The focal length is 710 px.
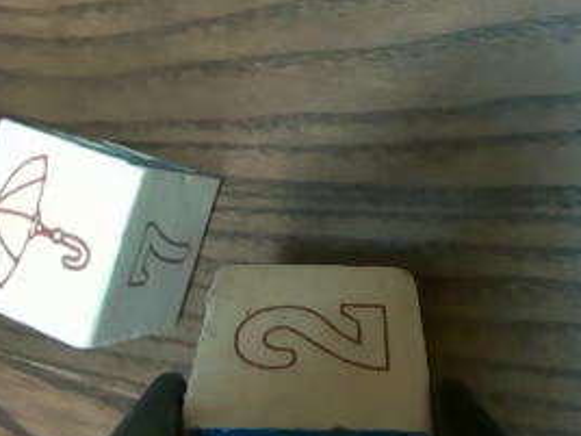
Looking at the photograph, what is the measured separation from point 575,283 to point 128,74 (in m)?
0.095

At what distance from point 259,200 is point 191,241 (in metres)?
0.015

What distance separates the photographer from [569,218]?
0.115m

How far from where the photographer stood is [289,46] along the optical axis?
0.439 ft

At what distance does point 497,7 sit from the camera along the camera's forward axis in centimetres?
12.0

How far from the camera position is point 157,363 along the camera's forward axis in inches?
5.57

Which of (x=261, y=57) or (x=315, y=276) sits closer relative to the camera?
(x=315, y=276)

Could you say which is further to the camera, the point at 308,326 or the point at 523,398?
the point at 523,398

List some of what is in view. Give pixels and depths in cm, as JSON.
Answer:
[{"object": "blue cube", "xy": [302, 343], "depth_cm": 9.4}]

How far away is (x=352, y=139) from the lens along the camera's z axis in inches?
5.07

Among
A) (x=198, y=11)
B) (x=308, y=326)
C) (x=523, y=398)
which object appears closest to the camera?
(x=308, y=326)

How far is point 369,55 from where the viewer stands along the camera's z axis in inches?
5.05

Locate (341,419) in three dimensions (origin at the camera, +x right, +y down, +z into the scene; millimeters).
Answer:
(6, 23, 83)

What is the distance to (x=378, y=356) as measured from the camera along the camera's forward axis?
0.301 feet

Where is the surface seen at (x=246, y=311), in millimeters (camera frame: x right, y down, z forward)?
(-6, 13, 100)

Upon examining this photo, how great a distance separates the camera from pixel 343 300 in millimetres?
103

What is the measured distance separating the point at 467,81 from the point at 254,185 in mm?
44

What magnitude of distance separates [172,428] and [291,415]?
0.044 ft
